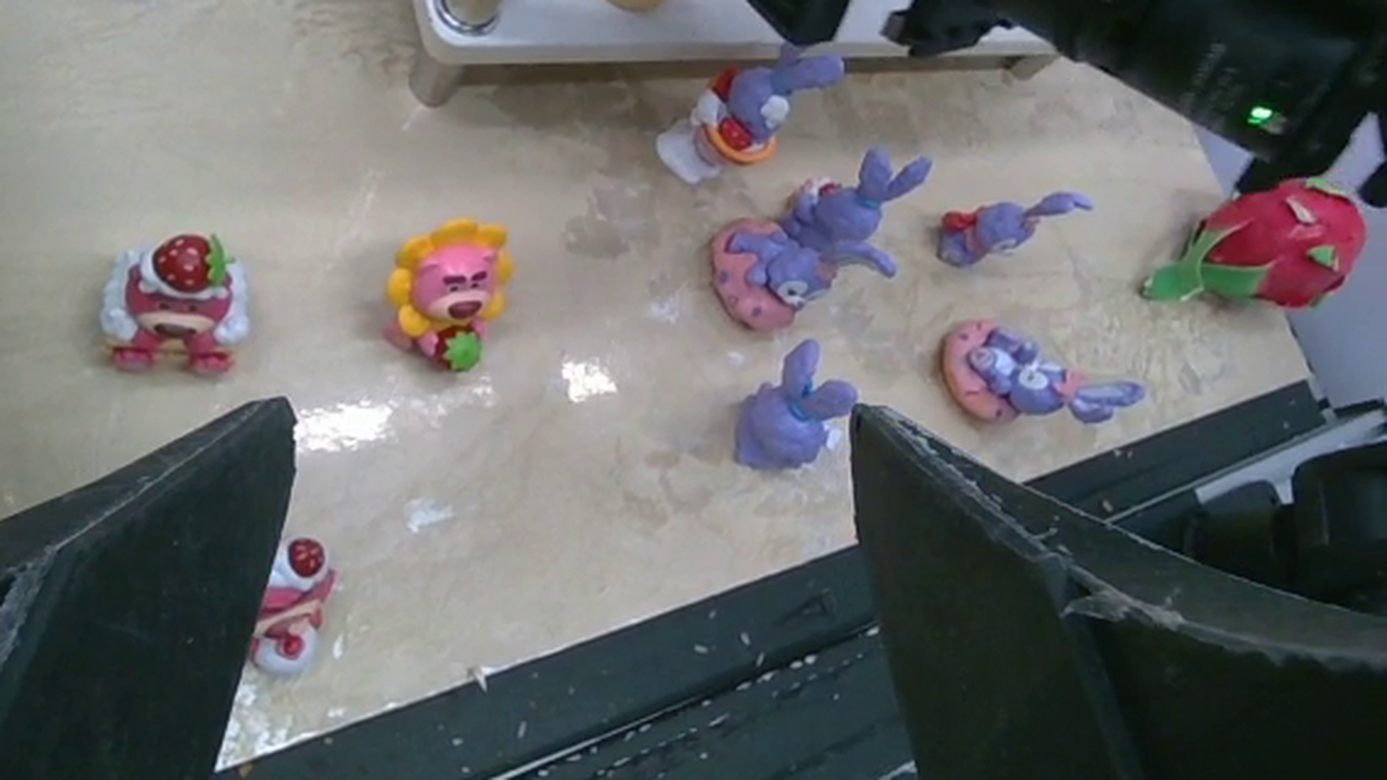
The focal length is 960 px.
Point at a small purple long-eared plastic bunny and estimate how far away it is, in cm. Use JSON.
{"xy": [781, 434], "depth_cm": 44.5}
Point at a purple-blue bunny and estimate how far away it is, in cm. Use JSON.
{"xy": [835, 216], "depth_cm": 51.0}
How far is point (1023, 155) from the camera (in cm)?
67.5
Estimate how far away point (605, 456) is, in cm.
45.0
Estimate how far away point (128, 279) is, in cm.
34.5
